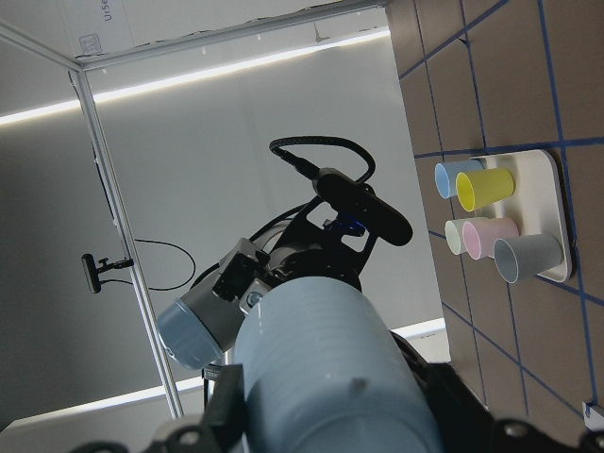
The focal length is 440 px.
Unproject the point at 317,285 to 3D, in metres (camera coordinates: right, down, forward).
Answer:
(0.006, 0.024, 0.181)

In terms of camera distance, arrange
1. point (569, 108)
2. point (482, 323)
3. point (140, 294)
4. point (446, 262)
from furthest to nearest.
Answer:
point (140, 294)
point (446, 262)
point (482, 323)
point (569, 108)

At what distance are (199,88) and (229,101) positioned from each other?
0.601 feet

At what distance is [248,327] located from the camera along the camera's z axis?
18.1cm

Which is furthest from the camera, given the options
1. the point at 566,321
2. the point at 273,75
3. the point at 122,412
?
the point at 122,412

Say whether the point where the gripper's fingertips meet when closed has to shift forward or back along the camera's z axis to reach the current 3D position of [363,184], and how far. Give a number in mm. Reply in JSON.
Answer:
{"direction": "forward", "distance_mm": 187}

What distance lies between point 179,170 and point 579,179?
2242mm

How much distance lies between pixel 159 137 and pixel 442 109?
1885 mm

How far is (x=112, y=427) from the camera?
2740mm

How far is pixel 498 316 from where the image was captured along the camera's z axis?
3.321 feet

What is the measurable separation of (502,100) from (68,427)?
306.2 cm

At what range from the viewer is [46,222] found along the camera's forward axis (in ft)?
8.397

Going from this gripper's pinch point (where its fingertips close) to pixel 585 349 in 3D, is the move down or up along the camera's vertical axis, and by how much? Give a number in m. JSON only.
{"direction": "down", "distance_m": 0.142}

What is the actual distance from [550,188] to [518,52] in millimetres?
224

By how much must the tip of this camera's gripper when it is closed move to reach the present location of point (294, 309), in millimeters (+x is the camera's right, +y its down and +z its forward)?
(-15, -26, 8)

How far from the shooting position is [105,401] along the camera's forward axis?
8.998 ft

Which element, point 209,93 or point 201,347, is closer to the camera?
point 201,347

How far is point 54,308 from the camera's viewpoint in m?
2.648

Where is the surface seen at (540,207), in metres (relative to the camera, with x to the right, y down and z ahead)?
(0.399, -0.033, 0.740)

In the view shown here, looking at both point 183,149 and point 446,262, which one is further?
point 183,149

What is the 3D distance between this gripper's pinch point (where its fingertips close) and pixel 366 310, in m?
0.031

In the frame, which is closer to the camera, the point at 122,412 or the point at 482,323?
the point at 482,323

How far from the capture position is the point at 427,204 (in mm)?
1337

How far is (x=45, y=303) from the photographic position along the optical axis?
264.2 cm

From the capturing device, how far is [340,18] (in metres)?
1.381

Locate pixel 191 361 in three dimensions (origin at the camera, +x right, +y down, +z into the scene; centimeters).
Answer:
(-11.1, 13.3, 43.1)

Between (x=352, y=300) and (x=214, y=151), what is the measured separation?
2.468 metres
